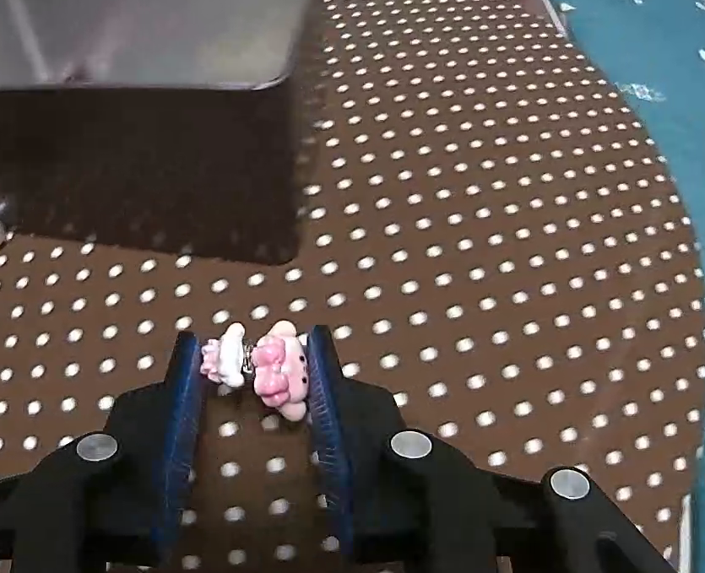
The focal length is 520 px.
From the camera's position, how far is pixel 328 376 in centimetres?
10.3

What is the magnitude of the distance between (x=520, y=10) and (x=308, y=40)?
0.212 m

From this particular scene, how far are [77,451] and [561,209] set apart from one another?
0.592ft

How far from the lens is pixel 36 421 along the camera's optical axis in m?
0.131

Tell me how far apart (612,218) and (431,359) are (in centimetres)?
10.0

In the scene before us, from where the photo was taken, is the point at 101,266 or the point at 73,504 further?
the point at 101,266

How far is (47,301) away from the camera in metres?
0.154

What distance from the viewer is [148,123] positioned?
126mm

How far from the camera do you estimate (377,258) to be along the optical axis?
173mm

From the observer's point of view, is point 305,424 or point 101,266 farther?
point 101,266

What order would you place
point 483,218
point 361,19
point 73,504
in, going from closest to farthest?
point 73,504 → point 483,218 → point 361,19

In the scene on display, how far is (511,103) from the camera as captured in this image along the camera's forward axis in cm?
22.7

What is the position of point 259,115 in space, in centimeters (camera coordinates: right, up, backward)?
(-2.2, 4.2, -12.1)

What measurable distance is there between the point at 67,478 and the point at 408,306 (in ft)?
0.382

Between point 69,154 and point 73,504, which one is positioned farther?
point 69,154

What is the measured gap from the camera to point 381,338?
0.513 ft

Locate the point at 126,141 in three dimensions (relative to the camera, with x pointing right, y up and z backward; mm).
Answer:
(-63, 40, -132)

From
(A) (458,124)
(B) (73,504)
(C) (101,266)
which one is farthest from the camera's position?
(A) (458,124)

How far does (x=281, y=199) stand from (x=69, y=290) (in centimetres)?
8.0

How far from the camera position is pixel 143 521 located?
63mm

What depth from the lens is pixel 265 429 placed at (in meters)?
0.138

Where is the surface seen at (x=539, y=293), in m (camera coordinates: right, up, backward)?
(0.063, -0.003, -0.169)

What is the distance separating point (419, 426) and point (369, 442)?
0.198 feet
